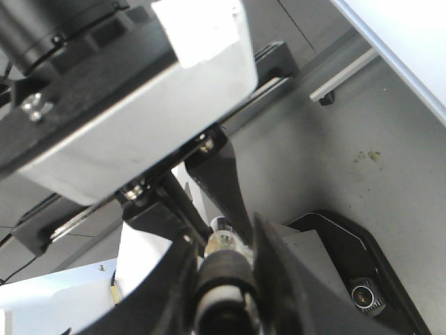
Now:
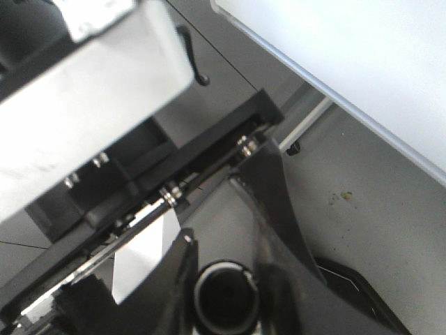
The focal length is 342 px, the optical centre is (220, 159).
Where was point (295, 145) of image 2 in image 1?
[329, 95]
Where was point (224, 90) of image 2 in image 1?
[262, 26]
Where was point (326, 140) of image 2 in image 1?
[364, 94]
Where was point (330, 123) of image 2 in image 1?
[372, 76]
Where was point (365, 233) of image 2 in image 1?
[385, 196]
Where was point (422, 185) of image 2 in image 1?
out of view
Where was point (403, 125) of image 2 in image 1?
out of view
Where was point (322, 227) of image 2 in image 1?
[341, 183]
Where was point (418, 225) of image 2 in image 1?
[443, 195]
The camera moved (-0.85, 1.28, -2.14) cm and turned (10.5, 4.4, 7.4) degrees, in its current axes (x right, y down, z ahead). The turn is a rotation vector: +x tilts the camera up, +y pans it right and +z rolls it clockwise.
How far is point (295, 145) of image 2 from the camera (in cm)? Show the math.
Match in image 1: (329, 95)
Lens distortion: small
Without the rotation = (329, 95) rotated by (-10.5, -4.4, -7.4) degrees = (294, 148)
Shift in y = 148 − 145 = 3 px, too small to triangulate
Estimated depth ≈ 121.8 cm
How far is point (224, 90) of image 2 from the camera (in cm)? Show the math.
Match in image 1: (262, 26)
Lens distortion: small
Without the rotation = (262, 26) rotated by (-10.5, -4.4, -7.4) degrees = (221, 92)
Shift in x = 221 − 224 = -3 px, too small to triangulate
Estimated depth ≈ 103.6 cm
